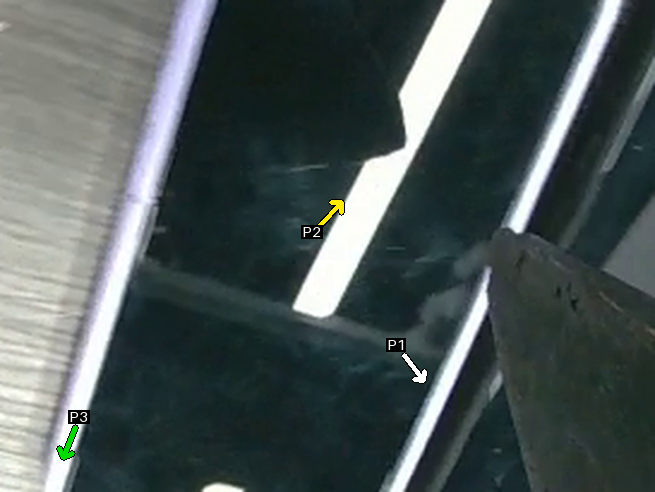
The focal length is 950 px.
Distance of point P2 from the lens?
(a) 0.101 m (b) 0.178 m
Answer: (b)
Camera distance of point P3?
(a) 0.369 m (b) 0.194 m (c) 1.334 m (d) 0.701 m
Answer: (b)
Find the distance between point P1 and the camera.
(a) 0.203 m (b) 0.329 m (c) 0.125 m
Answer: (a)
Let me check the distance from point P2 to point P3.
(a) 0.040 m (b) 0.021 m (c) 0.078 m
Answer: (c)
